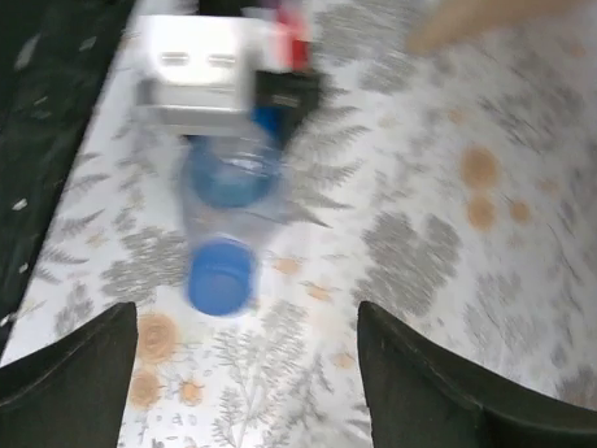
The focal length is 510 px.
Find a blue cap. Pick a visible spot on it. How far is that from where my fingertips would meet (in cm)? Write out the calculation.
Where the fingertips would meet: at (246, 315), depth ~ 14.9 cm
Blue cap: at (222, 266), depth ~ 22.3 cm
Forward = object depth - fingertip depth = 22.3 - 14.9 = 7.4 cm
Right of the fingertips ~ -1.1 cm
Down from the fingertips ~ -1.2 cm
Distance = sqrt(forward**2 + right**2 + down**2) = sqrt(7.4**2 + (-1.1)**2 + (-1.2)**2) = 7.6 cm
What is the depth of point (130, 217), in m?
0.426
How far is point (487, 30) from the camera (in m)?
0.470
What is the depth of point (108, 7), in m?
0.441
